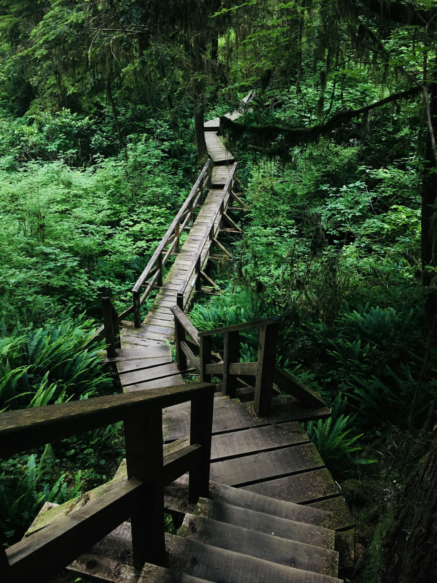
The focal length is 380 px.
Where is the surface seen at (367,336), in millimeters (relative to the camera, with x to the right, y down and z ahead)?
(2637, 798, 6816)

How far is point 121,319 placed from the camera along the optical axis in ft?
31.2

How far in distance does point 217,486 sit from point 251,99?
49.9 feet

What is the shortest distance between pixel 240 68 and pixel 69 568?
1017cm

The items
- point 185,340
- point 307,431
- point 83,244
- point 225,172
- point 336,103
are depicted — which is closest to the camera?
point 307,431

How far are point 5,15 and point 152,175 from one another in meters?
11.3

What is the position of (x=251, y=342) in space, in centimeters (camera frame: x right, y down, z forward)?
(65, 102, 769)

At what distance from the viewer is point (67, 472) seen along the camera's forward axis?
13.4 ft

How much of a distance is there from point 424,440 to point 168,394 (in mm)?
2357

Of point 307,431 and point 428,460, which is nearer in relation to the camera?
point 428,460

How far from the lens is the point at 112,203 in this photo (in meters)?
14.7

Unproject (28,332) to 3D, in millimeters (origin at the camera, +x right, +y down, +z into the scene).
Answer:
(-3295, 705, 6676)

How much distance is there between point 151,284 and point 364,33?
6.96 meters

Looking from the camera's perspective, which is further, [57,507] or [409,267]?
[409,267]

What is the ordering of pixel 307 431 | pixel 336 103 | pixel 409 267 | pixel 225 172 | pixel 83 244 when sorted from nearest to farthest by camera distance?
pixel 307 431
pixel 409 267
pixel 83 244
pixel 336 103
pixel 225 172

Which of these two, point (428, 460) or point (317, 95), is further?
point (317, 95)

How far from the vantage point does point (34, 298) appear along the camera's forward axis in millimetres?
8180

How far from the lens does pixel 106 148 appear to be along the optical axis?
18.8 m

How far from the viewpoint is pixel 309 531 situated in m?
2.72

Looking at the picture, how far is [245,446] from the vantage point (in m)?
3.80

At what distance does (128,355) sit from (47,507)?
5.28 meters

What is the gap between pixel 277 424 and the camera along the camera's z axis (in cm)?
409

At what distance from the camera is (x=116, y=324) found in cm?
836
